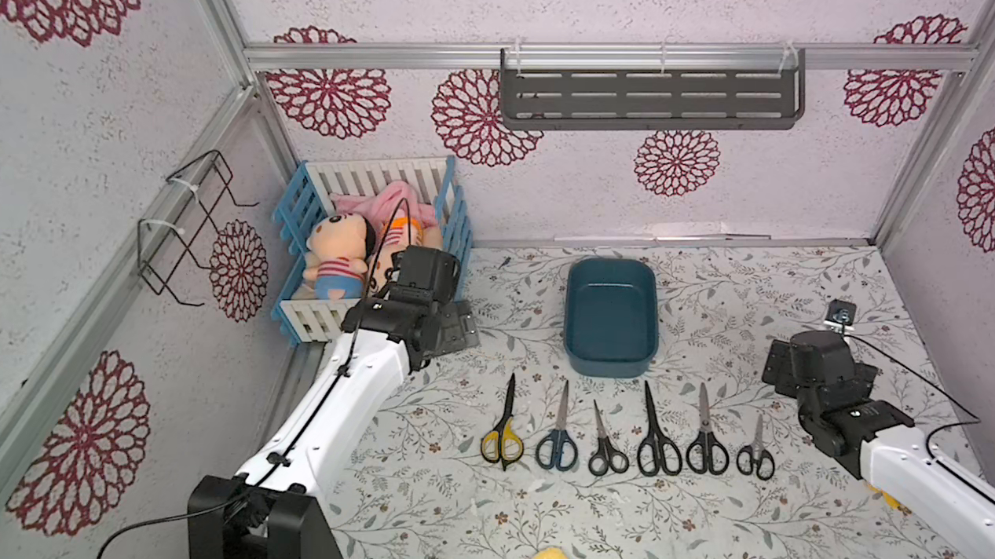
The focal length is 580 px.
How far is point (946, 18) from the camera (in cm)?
95.1
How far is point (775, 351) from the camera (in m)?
0.818
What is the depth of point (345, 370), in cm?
53.1
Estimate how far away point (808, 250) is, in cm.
123.5
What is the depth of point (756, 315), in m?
1.128
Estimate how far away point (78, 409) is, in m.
0.658
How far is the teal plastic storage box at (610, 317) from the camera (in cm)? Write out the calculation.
Opposite edges: (564, 317), (657, 317)
True size ≈ 17.6 cm
Size in pixels = 657 - 564 = 93 px
Distance from the camera = focal length · true size / size in pixels = 580 · 17.6 / 93 = 109.8 cm
